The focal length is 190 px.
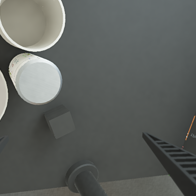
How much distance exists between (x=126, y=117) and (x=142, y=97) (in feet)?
0.238

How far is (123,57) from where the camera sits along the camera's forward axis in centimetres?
45.6

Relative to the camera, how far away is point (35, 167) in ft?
1.377

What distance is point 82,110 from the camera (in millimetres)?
441

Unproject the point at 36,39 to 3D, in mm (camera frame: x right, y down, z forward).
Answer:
(-117, -111, 341)

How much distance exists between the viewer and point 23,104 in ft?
1.203

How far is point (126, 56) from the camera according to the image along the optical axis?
18.09 inches

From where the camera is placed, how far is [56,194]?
129.2 cm

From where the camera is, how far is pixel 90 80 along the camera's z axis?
42.9 cm

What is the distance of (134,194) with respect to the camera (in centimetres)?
173.2

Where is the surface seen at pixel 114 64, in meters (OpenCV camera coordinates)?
(0.038, -0.080, 0.449)

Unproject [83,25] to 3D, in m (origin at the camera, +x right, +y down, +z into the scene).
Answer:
(-0.031, -0.150, 0.385)

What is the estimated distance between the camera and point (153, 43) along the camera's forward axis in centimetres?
49.0
